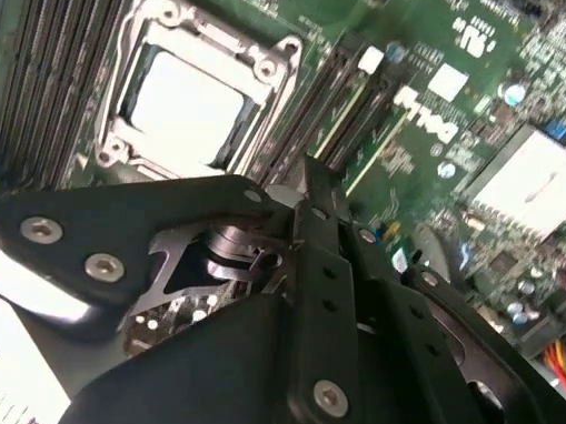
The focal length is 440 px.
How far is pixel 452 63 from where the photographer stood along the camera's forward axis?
188 millimetres

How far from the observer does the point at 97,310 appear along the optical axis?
0.070 m

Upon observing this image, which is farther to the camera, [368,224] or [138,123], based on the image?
[368,224]

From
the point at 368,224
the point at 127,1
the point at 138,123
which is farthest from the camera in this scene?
the point at 368,224

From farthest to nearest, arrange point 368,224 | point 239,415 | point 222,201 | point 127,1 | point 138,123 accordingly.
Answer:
point 368,224
point 138,123
point 127,1
point 222,201
point 239,415

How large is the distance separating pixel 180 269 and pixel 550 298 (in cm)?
22.3

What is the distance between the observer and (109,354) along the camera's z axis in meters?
0.074

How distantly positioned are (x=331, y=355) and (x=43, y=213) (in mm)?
57

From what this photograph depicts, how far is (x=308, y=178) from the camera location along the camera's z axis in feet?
0.485

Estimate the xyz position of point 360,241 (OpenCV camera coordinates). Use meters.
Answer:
(0.022, 0.008, 0.127)

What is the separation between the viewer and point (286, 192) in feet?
0.471

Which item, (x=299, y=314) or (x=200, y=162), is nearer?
(x=299, y=314)

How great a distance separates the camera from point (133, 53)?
19.2cm

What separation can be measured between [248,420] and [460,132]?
177 mm

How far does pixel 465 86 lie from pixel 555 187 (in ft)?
0.209

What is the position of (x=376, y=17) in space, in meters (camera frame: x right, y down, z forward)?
(0.039, -0.081, 0.181)

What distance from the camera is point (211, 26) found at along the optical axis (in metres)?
0.184

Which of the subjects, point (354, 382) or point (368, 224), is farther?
point (368, 224)

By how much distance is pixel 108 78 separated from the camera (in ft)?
0.664

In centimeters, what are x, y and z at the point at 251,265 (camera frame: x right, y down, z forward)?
(-0.8, 1.4, 11.7)

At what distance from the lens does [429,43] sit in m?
0.185

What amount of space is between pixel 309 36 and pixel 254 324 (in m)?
0.143
